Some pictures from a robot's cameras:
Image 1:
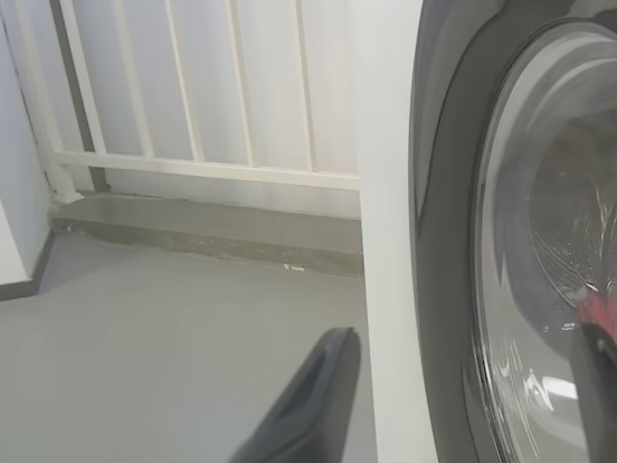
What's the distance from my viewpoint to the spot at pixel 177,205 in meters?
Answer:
Approx. 1.69 meters
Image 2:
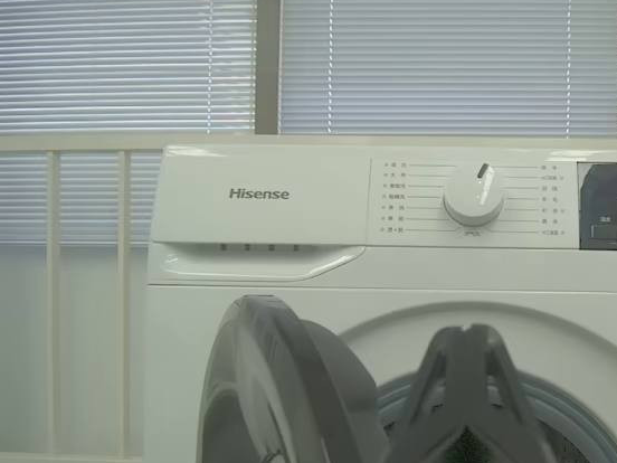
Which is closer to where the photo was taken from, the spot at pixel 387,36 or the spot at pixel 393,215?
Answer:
The spot at pixel 393,215
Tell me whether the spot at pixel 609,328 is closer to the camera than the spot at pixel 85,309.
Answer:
Yes
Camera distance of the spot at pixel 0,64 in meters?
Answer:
Approx. 1.50 meters
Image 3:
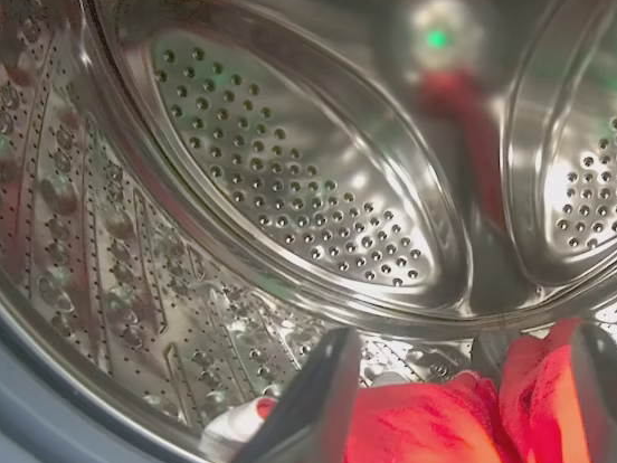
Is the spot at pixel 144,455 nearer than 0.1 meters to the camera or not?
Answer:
No
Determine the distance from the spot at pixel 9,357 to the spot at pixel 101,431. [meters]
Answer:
Approx. 0.04 meters
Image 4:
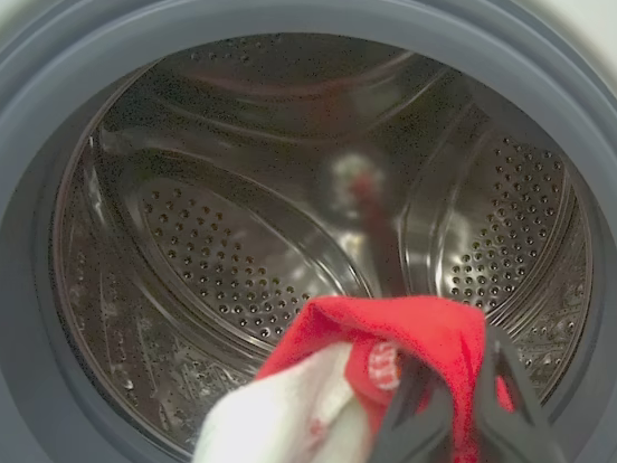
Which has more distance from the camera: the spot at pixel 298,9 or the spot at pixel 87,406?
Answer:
The spot at pixel 87,406
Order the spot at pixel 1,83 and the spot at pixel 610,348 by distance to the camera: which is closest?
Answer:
The spot at pixel 1,83
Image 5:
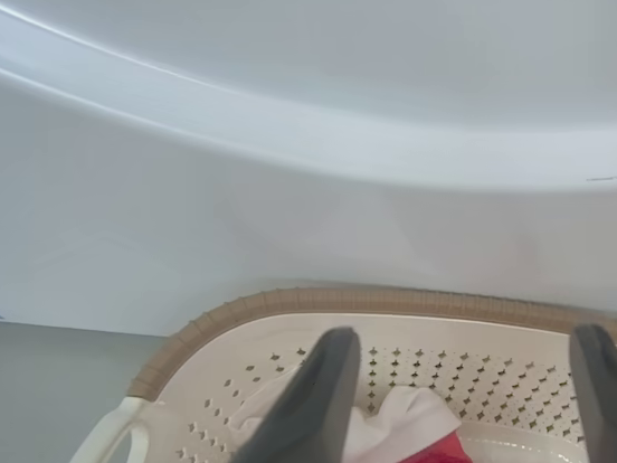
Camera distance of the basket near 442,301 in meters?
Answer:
Approx. 0.26 meters
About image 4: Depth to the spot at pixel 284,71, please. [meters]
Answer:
Approx. 0.49 meters
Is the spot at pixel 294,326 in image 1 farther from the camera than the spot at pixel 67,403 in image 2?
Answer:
No
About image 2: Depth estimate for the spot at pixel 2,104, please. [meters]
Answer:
Approx. 1.49 meters
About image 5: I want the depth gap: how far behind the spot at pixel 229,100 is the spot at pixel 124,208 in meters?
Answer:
Approx. 0.04 meters
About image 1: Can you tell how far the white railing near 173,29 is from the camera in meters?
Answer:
Approx. 1.37 meters
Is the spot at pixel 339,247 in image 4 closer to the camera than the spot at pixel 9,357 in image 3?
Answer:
No
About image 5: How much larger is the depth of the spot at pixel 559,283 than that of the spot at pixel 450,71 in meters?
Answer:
Approx. 0.07 meters
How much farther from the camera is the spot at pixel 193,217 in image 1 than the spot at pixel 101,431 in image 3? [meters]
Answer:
1.40 meters
